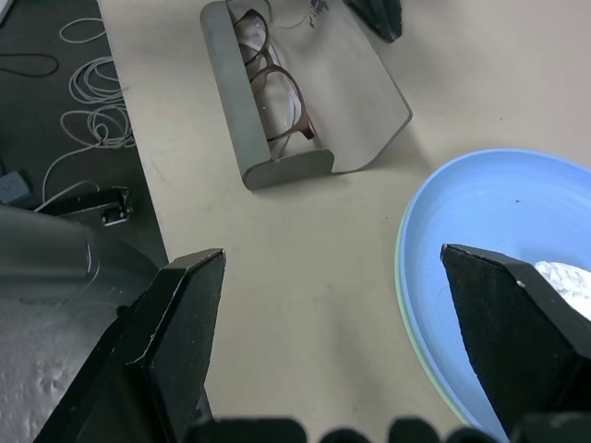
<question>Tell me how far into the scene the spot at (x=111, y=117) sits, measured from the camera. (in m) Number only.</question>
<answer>1.129</answer>
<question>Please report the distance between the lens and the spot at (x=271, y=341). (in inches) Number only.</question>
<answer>7.5</answer>
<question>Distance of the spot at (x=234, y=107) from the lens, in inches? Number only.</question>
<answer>9.3</answer>
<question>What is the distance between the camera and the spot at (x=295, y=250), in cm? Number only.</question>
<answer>21.6</answer>
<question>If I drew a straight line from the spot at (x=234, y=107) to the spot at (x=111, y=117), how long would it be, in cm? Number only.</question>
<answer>106.3</answer>
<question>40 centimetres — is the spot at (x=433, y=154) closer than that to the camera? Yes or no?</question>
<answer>yes</answer>
